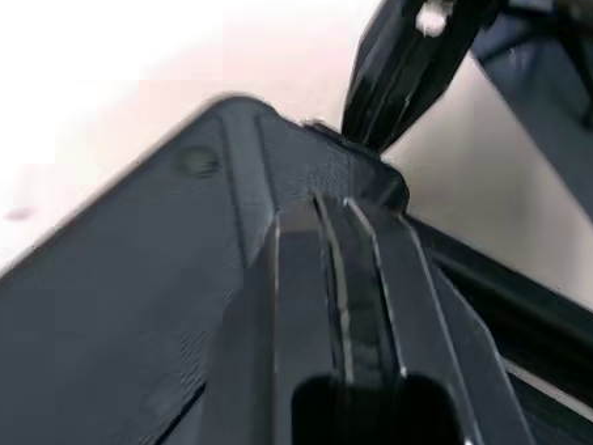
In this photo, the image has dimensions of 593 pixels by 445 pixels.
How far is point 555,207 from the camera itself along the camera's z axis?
246mm

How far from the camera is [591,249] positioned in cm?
23.0

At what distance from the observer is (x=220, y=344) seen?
0.202ft

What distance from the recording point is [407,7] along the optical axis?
0.547 feet

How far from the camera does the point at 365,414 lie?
0.057 metres

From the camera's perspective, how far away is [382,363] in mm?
57

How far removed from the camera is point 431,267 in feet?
0.225

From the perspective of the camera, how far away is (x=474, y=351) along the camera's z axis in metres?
0.060

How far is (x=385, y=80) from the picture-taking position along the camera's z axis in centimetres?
16.9
